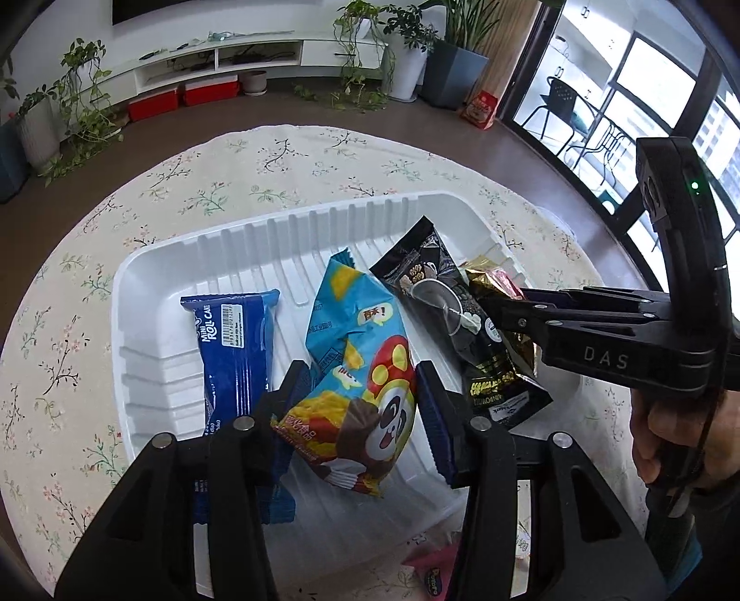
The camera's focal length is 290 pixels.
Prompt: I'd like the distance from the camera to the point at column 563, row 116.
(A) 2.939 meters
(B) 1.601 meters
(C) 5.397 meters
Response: (B)

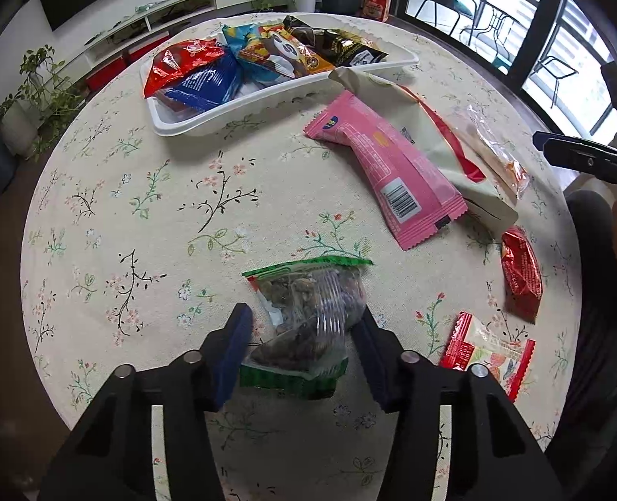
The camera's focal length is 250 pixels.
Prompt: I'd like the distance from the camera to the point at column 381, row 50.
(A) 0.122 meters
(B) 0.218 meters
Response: (B)

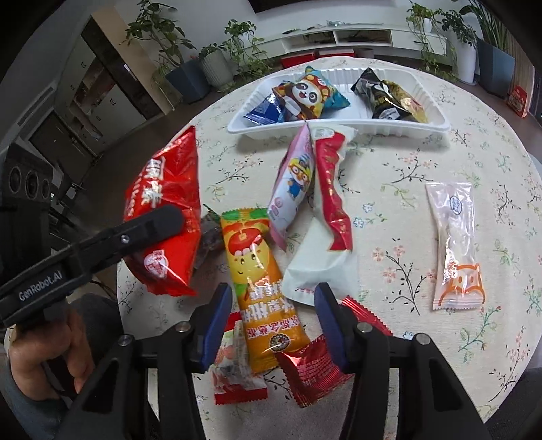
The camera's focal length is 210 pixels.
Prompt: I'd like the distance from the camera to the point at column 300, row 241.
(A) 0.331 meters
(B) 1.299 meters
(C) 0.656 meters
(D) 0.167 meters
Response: (D)

